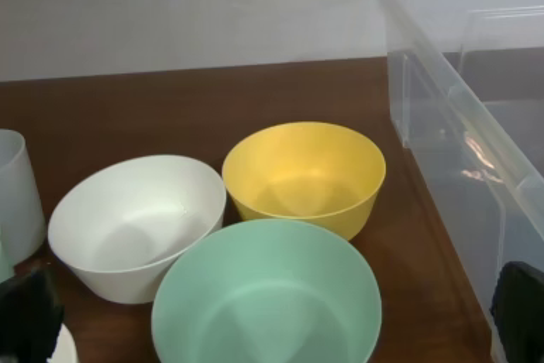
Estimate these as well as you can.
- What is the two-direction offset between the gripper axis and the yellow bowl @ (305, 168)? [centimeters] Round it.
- Right 2 centimeters and down 14 centimeters
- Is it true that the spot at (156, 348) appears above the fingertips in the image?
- Nope
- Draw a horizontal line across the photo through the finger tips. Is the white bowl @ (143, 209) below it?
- Nope
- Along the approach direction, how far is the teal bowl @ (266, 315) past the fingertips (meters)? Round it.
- Roughly 0.13 meters
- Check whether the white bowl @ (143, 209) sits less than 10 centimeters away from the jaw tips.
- Nope
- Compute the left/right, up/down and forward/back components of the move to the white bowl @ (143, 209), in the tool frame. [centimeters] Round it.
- Left 11 centimeters, down 15 centimeters and forward 23 centimeters
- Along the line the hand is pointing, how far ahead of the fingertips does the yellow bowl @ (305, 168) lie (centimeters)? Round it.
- Roughly 27 centimeters
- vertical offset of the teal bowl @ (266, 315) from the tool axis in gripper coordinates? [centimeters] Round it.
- Down 15 centimeters
